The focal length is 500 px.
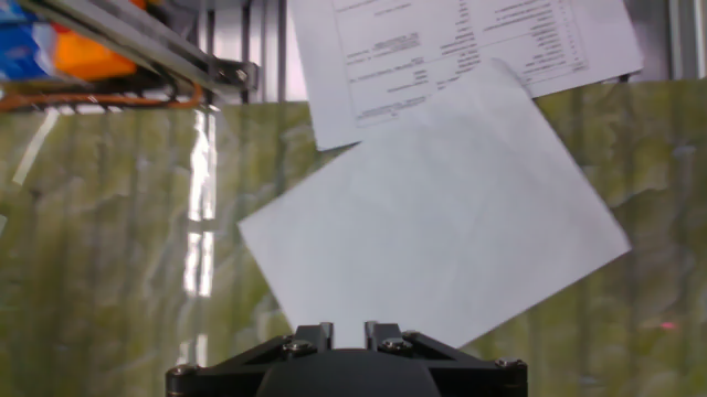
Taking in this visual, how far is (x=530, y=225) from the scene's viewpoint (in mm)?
445

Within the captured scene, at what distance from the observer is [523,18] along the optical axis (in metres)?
0.46

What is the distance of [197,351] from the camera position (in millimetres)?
494

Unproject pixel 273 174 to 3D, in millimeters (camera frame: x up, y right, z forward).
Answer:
(19, -83, 498)

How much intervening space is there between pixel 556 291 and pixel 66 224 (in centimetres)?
49.8

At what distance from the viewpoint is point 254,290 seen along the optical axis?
489mm

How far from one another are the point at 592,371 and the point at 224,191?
1.233 ft

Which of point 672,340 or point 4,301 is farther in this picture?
point 4,301

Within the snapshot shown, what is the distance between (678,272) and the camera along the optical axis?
1.372 feet

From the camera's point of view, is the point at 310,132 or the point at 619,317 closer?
the point at 619,317

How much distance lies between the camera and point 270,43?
1.686ft

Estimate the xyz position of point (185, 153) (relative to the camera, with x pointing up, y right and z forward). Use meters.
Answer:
(0.042, -0.179, 0.520)

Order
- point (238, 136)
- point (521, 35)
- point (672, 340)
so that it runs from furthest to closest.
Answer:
point (238, 136), point (521, 35), point (672, 340)

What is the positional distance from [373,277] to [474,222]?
0.11 m

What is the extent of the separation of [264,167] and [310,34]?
142 mm

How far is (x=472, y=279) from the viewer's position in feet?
1.47

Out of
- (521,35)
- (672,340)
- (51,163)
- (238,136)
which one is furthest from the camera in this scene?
(51,163)

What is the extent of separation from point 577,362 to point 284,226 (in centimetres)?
28.9

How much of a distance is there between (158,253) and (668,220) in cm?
47.7

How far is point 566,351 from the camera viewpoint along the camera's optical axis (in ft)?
1.41

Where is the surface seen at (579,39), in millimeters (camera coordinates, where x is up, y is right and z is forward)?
(140, 200, 451)

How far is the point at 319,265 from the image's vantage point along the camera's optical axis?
479mm

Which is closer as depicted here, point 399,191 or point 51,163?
point 399,191
